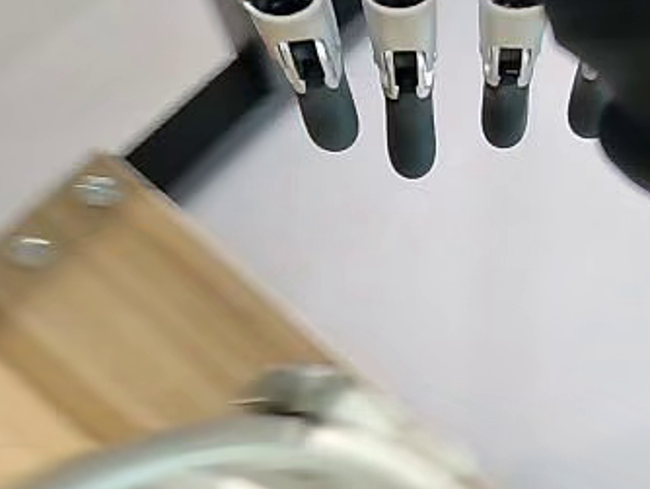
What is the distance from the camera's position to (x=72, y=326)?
18.5cm

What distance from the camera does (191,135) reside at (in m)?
0.22

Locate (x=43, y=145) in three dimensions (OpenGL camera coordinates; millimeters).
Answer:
(-93, 34, -224)

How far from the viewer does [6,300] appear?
0.609 ft

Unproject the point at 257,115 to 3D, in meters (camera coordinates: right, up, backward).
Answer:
(-0.025, 0.050, -0.239)

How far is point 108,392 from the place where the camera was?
18.1cm

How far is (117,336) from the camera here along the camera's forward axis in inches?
7.23

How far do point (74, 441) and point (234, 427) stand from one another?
8.8 cm

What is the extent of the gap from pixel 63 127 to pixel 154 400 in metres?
0.10

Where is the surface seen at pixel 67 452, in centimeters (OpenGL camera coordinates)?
(-6.6, -5.5, -17.2)

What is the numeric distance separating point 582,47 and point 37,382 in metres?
0.17

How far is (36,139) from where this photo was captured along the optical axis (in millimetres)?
225

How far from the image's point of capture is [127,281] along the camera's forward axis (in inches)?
7.32

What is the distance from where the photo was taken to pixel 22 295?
186 millimetres

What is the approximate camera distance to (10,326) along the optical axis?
7.28 inches
